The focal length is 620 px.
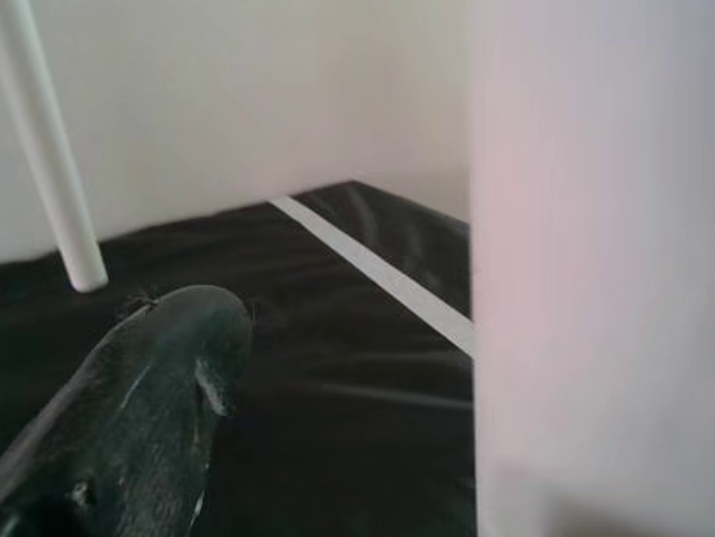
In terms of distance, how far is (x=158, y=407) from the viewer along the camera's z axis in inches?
2.76

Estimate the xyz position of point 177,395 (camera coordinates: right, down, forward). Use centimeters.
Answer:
(-2.1, 1.5, 7.5)

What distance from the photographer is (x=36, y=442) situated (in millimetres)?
61

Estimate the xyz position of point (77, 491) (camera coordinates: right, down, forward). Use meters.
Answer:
(-0.026, 0.021, 0.058)

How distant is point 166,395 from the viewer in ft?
0.237

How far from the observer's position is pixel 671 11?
0.074 meters

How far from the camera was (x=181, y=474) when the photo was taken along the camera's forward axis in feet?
0.252

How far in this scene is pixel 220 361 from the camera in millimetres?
89

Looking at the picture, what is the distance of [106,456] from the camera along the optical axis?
0.061 meters

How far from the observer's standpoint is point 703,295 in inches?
3.22

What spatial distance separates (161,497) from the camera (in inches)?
2.80

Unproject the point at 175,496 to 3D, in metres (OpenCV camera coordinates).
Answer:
(-0.022, 0.027, 0.076)
